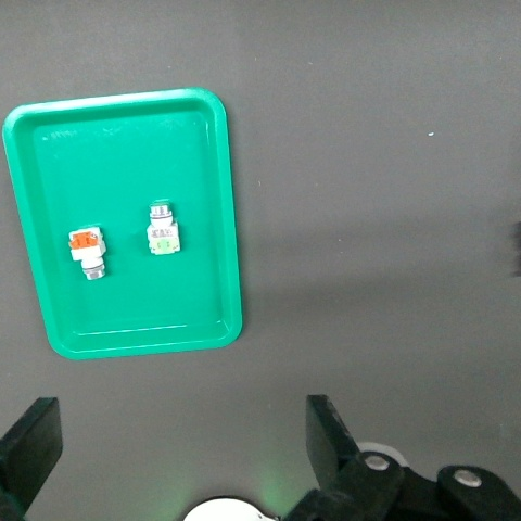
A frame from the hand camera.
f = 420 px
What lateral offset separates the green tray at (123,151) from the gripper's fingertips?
Left by 101 mm
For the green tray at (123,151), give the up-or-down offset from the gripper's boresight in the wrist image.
Up by 172 mm
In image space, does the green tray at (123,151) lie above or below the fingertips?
Above
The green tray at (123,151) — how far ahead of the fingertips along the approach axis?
376 mm
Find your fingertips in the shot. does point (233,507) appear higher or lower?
Lower
